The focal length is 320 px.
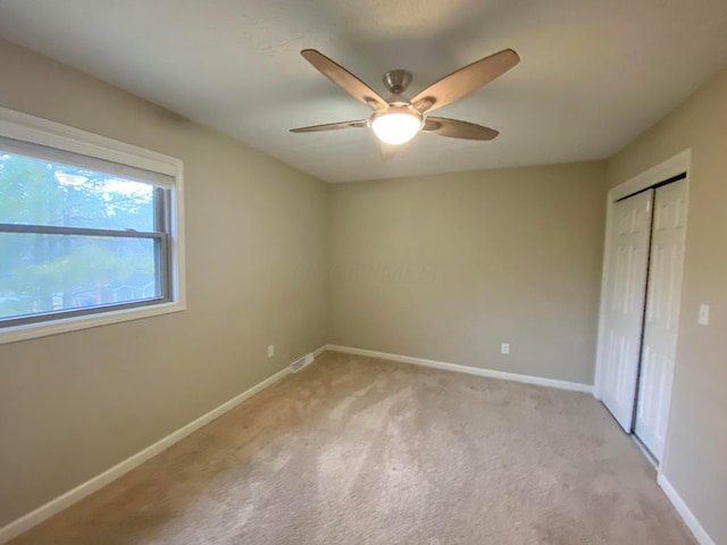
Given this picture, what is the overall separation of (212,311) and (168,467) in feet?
3.58

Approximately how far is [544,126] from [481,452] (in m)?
2.38

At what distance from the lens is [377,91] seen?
183 cm

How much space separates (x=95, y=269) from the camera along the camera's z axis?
74.9 inches

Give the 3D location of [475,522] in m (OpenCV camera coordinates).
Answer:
(0.59, 1.32, 1.67)

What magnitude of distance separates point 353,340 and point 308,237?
4.94 feet

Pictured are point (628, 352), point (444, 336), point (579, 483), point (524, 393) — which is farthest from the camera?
point (444, 336)

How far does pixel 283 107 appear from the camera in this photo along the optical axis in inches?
80.2

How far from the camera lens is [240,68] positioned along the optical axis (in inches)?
63.9

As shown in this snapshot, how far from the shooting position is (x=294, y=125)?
232 cm

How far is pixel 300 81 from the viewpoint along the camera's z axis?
1.72 meters

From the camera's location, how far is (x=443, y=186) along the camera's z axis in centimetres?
368

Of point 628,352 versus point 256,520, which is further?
point 628,352

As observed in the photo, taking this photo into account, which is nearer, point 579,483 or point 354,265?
point 579,483

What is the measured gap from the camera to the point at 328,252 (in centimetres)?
431

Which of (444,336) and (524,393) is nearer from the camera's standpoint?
(524,393)

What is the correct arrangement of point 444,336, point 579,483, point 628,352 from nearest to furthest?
point 579,483, point 628,352, point 444,336

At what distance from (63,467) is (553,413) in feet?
11.4

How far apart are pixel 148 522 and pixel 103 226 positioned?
1.67 meters

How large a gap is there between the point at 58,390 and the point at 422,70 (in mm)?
2540

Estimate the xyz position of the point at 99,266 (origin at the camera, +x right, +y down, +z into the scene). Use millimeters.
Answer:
(-1601, -38, 1920)

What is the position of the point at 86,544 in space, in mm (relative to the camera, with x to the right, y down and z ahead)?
(-1326, 1304, 1519)

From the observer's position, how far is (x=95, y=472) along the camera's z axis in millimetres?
1858
